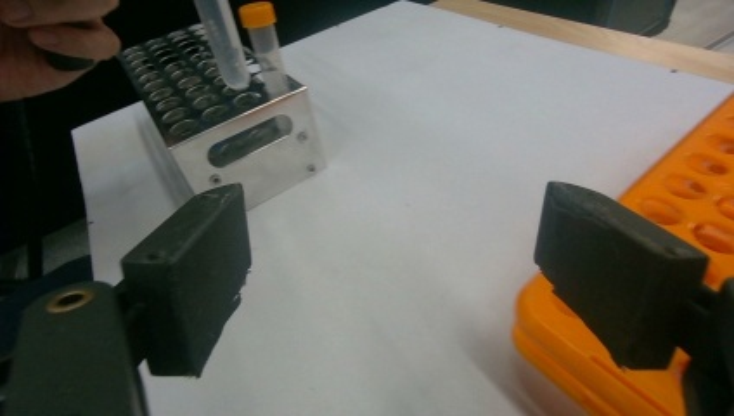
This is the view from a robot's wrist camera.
What's the range from the camera to the rack at pixel (251, 144)?
A. 0.271 m
B. 0.501 m
A
How far into the scene is pixel (388, 243), counting from the camera?
A. 0.496 m
B. 0.989 m
C. 0.249 m
D. 0.125 m
C
I need to know if pixel (310, 352) is closer than 0.09 m to the camera.
A. Yes
B. No
B
Give me the range from the camera to pixel (435, 295).
A. 0.217 m
B. 0.121 m
A
I want to know how far pixel (695, 319) is from the camera.
A. 0.342 m
B. 0.196 m
C. 0.113 m
D. 0.065 m
D
How far from the camera would you say pixel (646, 364) is?
A. 0.157 m
B. 0.033 m
C. 0.072 m
C
